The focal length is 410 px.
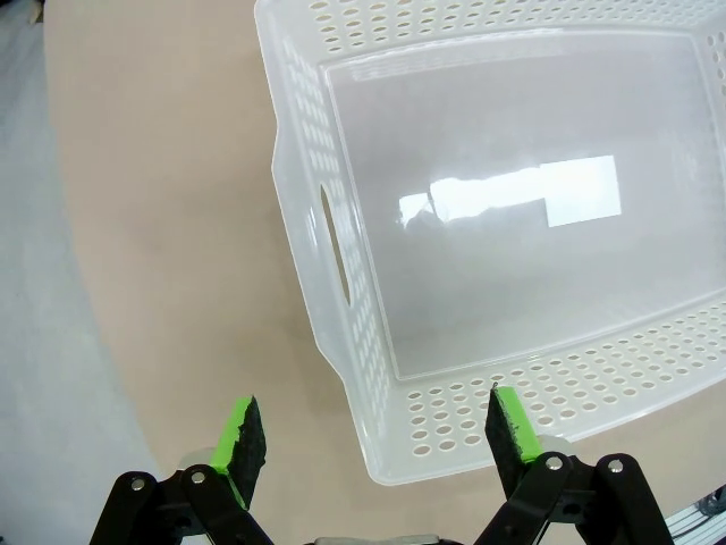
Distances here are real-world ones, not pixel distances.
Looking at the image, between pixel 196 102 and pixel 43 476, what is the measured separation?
0.390 meters

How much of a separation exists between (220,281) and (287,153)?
0.374 ft

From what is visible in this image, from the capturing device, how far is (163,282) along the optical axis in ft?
0.768

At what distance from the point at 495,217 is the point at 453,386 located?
0.318 feet

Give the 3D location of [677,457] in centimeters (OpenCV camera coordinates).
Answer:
(25.6, 14.5, 24.0)

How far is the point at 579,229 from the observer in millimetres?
211

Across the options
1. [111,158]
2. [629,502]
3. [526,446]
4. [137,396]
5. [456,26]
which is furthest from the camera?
[137,396]

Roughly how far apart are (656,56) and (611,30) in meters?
0.035

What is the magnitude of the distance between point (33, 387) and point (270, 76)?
330 millimetres

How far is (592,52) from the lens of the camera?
0.188 metres

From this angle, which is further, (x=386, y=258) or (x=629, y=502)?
(x=386, y=258)

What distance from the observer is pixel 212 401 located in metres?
0.249

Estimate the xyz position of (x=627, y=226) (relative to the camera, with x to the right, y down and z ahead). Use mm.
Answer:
(158, -31, 208)

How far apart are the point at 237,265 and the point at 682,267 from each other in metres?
0.280

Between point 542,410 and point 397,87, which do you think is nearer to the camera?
point 542,410

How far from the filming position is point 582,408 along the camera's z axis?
17.3cm

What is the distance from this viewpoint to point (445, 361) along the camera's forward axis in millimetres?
232

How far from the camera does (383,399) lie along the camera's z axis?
0.670 ft

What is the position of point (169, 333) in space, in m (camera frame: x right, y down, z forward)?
(-0.123, 0.035, 0.241)

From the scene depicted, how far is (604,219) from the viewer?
0.684 feet

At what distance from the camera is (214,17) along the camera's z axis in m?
0.198

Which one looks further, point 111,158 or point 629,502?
point 111,158

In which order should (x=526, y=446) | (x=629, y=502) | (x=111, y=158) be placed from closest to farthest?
(x=629, y=502) → (x=526, y=446) → (x=111, y=158)
